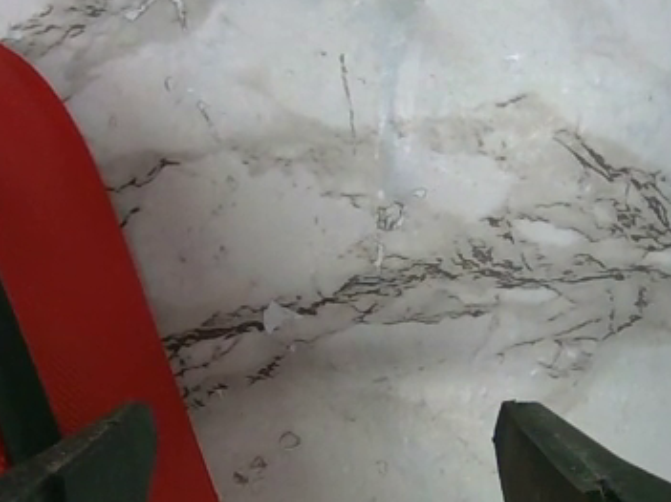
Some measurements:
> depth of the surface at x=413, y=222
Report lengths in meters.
I'd say 0.211 m.
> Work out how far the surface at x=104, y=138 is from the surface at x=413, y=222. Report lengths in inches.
They're about 3.5 in apart.
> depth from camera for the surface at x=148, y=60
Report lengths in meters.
Looks like 0.209 m.
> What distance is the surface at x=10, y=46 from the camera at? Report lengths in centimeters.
21.0 cm.
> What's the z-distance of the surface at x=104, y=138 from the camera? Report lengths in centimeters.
Looks like 21.1 cm.
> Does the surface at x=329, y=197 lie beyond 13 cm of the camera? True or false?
true
